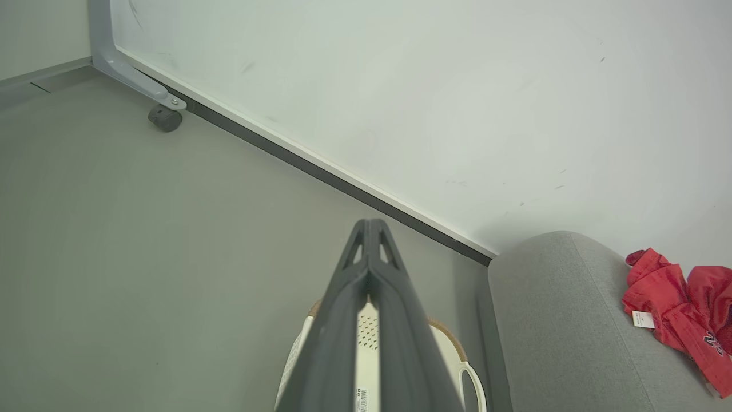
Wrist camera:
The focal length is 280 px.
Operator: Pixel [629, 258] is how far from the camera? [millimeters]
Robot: About 560 mm.
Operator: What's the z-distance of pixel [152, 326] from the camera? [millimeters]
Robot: About 409 mm.
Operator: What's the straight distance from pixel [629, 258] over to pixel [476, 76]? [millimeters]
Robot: About 502 mm.
